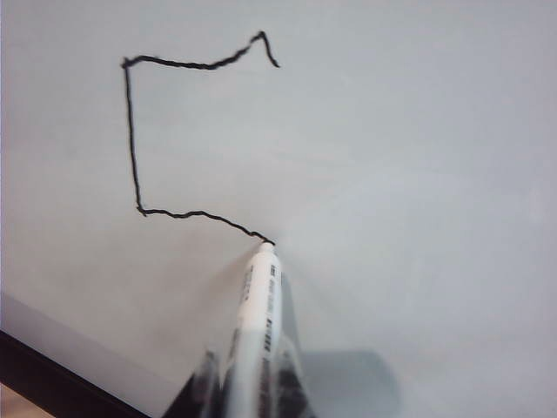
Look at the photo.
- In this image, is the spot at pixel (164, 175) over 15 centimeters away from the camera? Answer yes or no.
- yes
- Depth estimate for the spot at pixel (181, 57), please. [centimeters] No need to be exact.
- roughly 16 centimeters
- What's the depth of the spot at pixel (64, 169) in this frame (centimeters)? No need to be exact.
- roughly 23 centimeters
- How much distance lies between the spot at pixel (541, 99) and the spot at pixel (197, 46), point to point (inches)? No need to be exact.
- roughly 5 inches
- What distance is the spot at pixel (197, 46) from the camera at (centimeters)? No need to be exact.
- roughly 16 centimeters
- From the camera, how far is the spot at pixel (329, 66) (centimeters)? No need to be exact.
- roughly 14 centimeters
